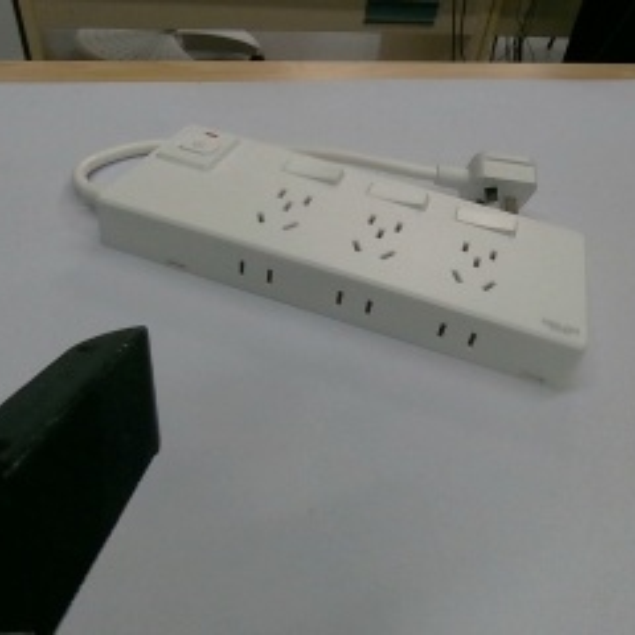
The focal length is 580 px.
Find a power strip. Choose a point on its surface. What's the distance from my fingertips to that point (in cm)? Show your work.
Where the fingertips would meet: at (388, 355), depth ≈ 11.4 cm
Power strip: at (347, 257), depth ≈ 24.0 cm
Forward = object depth - fingertip depth = 24.0 - 11.4 = 12.6 cm
Right of the fingertips ≈ -0.6 cm
Down from the fingertips ≈ -3.2 cm
Straight-line distance = √(forward² + right² + down²) = √(12.6² + (-0.6)² + (-3.2)²) = 13.0 cm
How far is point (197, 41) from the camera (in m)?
1.907
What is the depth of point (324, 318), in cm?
24.7
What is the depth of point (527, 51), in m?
2.050
